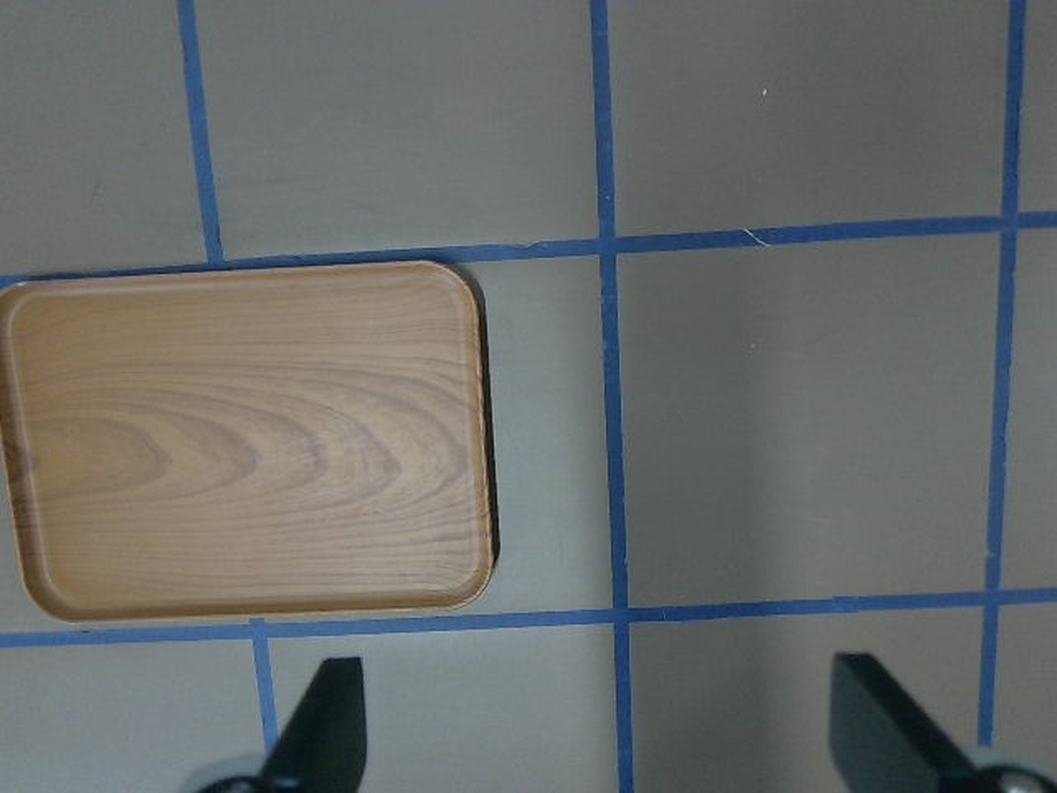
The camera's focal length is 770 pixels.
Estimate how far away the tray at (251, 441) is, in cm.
50.7
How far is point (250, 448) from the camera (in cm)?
49.4
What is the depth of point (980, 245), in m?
0.465
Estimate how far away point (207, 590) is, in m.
0.510
